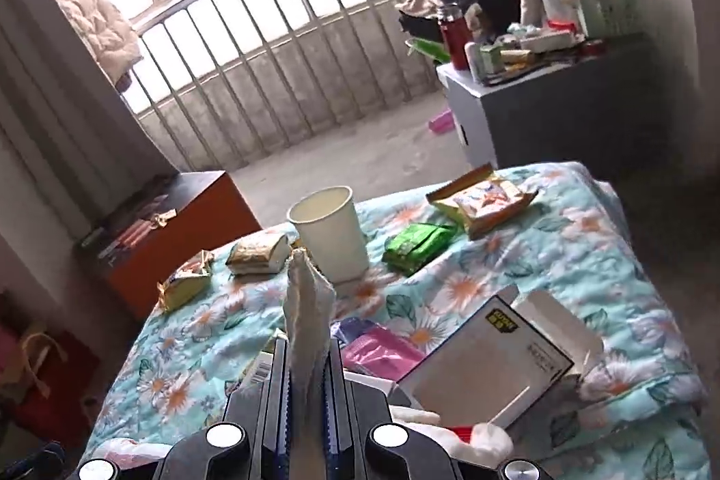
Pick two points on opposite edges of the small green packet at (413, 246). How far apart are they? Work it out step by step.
Physical span ≈ 7.5 cm
Opposite edges: (387, 266), (446, 224)
Span in pixels = √((446 − 387)² + (266 − 224)²) = 72 px
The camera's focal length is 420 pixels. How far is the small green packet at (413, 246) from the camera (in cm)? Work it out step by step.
Distance from the camera = focal length × physical span ÷ span in pixels = 420 × 7.5 ÷ 72 = 43.8 cm
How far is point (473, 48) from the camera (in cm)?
87.4
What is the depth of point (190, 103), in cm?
217.8
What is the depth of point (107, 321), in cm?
132.5
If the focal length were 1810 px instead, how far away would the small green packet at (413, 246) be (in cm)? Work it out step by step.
Distance from the camera = focal length × physical span ÷ span in pixels = 1810 × 7.5 ÷ 72 = 188.5 cm
